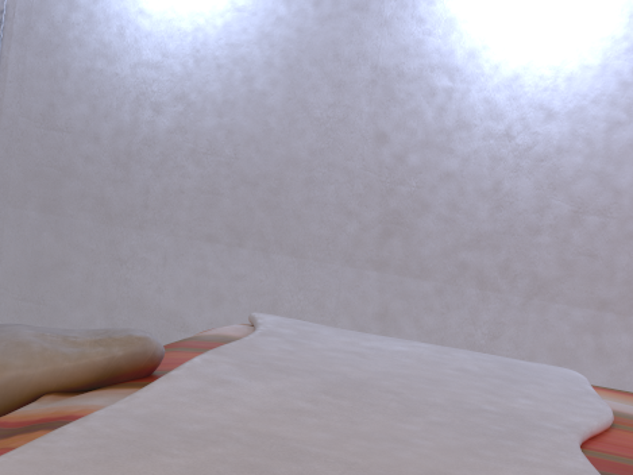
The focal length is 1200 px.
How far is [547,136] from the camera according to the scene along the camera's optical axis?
3.13m

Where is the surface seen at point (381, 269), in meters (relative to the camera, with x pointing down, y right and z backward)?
(0.09, 0.17, -3.22)

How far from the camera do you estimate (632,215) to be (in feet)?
10.2

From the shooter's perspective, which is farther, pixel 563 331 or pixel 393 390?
pixel 563 331

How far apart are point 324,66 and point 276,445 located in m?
2.24

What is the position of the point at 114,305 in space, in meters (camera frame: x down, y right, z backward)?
(0.19, -0.58, -3.37)

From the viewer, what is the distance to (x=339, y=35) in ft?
10.6

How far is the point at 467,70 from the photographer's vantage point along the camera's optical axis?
316 centimetres

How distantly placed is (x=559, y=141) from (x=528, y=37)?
0.91ft

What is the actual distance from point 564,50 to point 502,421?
6.35 feet

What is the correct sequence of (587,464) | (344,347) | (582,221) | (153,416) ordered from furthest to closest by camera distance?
(582,221)
(344,347)
(587,464)
(153,416)

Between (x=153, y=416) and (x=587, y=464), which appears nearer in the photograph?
(x=153, y=416)

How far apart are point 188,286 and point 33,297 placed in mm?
471

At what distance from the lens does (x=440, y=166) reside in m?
3.18

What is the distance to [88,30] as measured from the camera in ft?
11.0

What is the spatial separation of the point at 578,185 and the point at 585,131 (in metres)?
0.14

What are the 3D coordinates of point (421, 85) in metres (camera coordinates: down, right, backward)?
(-0.40, 0.27, -3.18)

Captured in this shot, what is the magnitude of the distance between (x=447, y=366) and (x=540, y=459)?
44 cm

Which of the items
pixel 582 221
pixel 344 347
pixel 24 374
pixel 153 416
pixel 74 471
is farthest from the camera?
pixel 582 221

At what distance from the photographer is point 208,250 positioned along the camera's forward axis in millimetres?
3310

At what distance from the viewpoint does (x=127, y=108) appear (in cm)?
334

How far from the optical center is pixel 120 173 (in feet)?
11.0

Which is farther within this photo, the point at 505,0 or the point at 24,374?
the point at 505,0
